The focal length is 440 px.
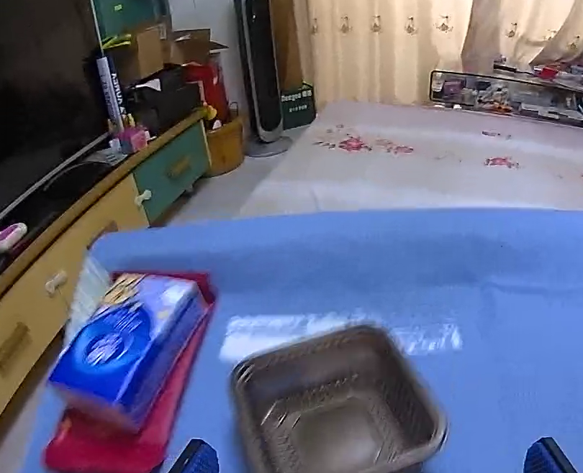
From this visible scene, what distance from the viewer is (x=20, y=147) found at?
54.29 inches

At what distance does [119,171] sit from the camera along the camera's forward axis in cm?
151.1

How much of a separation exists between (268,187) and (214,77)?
0.867 meters

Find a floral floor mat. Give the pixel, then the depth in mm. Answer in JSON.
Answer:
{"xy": [478, 162], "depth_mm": 1595}

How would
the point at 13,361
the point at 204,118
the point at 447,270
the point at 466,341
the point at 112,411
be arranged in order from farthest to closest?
the point at 204,118, the point at 13,361, the point at 447,270, the point at 466,341, the point at 112,411

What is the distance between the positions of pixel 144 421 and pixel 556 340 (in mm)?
205

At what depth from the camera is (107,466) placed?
0.166m

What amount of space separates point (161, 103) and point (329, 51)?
48.71 inches

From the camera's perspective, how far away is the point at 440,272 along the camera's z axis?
0.759 feet

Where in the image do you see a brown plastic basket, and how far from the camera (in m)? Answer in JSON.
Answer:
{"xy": [338, 412], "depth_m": 0.176}

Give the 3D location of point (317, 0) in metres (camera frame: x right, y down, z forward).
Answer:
(0.096, -1.448, 2.415)

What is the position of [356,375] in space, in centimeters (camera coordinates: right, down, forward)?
(2.7, 5.9, 18.1)

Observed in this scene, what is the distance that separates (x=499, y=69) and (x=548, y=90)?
345mm

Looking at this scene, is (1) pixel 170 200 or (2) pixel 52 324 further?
(1) pixel 170 200

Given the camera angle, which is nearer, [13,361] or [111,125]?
[13,361]

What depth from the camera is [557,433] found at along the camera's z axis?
149 millimetres

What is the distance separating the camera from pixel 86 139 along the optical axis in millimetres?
1665

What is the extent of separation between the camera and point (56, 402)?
0.209 metres

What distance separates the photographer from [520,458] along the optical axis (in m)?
0.144

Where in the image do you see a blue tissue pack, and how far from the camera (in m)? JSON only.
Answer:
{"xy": [128, 348], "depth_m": 0.188}

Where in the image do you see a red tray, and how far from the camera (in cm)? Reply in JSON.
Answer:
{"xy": [110, 448], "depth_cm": 17.4}
